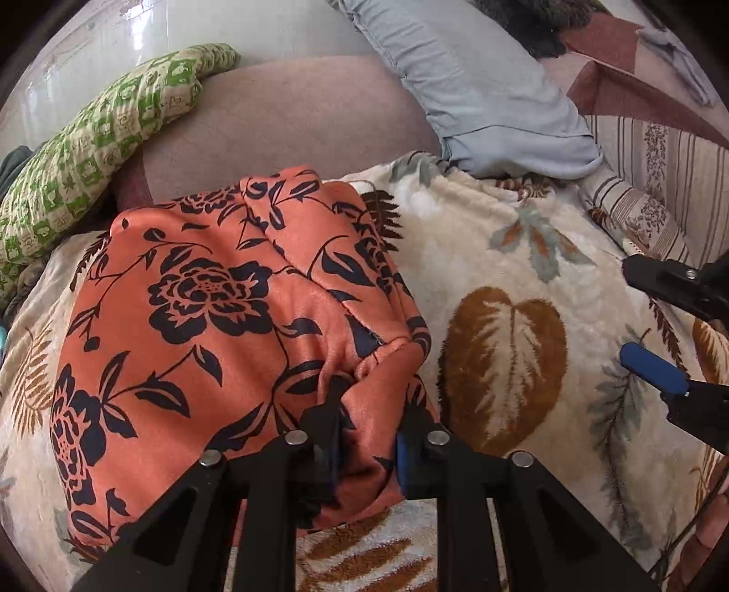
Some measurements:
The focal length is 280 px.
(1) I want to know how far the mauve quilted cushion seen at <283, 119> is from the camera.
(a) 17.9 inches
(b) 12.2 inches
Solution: (b) 12.2 inches
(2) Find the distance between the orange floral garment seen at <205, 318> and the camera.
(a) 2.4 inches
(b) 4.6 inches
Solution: (b) 4.6 inches
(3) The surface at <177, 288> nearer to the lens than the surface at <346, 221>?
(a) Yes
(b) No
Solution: (a) Yes
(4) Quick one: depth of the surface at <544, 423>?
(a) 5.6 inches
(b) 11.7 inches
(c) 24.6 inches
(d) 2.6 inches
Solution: (a) 5.6 inches
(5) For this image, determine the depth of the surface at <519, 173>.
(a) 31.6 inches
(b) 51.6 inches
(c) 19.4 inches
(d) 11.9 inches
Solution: (d) 11.9 inches
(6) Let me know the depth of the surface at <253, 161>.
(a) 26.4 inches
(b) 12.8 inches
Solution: (b) 12.8 inches
